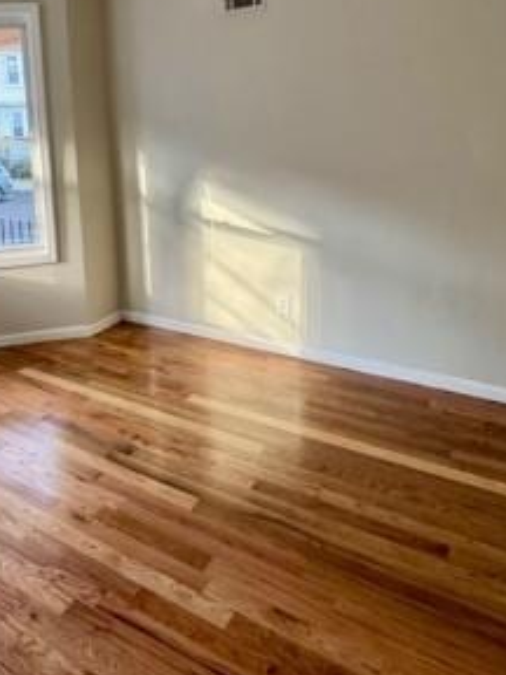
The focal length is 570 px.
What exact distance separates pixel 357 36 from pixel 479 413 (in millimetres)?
1901

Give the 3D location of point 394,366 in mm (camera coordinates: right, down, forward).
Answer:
(717, 102, 3320)

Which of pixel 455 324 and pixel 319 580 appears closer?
pixel 319 580

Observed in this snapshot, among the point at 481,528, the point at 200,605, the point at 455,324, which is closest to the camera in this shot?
the point at 200,605

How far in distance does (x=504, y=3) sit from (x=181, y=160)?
6.06ft

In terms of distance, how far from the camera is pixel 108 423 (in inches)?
112

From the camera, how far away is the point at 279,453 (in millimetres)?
2693

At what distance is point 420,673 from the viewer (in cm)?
183

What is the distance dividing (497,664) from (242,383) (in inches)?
65.9

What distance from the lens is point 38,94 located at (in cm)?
310

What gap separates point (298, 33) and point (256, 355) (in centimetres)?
186

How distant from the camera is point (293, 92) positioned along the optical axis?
2.98 m

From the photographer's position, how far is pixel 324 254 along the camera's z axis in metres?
3.24

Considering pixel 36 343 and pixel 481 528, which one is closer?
pixel 481 528

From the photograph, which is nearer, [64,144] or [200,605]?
[200,605]

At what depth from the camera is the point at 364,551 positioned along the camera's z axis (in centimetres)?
220

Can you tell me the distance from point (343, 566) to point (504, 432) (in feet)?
3.79

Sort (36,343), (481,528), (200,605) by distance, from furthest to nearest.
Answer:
(36,343) > (481,528) > (200,605)

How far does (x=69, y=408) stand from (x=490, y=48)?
261 cm

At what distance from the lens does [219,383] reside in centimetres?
326

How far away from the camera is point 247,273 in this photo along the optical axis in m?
3.52

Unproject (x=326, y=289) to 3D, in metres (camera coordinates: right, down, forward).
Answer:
(0.39, -0.31, 3.31)

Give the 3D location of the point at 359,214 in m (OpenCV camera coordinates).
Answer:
(0.54, -0.68, 3.08)
